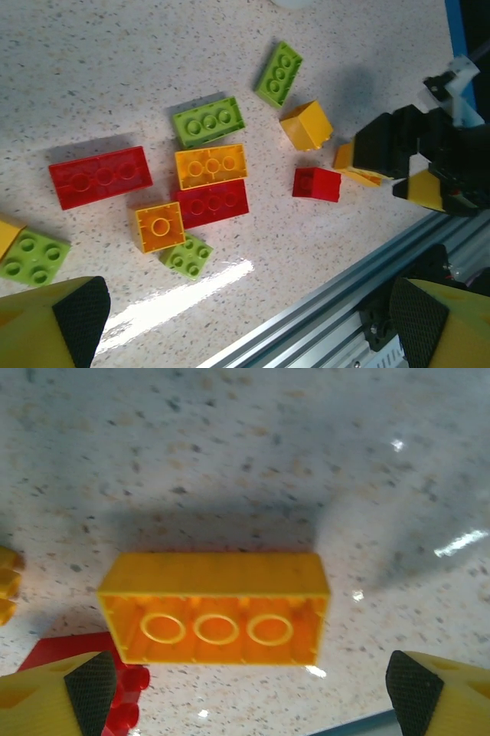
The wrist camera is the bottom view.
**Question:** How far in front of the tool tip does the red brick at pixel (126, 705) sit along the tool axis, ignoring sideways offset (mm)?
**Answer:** It's 10 mm.

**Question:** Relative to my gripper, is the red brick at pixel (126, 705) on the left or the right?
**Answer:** I'd say left.

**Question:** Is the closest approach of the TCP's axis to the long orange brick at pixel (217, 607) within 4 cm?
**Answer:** Yes

